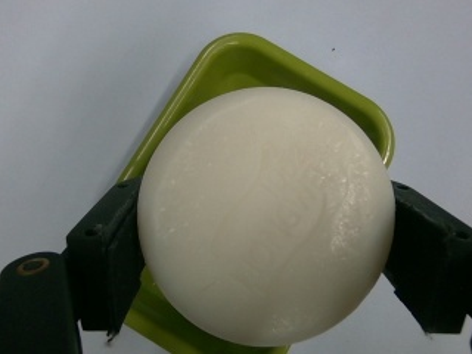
Would the round cream-white soap bar go between two walls 12 cm apart? yes
Identify whichever of the green soap dish and the round cream-white soap bar lies farther from the camera. the green soap dish
